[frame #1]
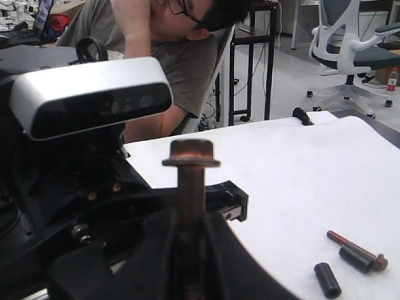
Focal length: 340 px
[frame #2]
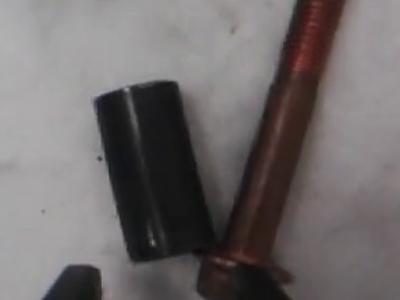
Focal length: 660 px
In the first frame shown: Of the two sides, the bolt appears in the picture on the right.
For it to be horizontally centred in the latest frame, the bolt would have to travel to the left.
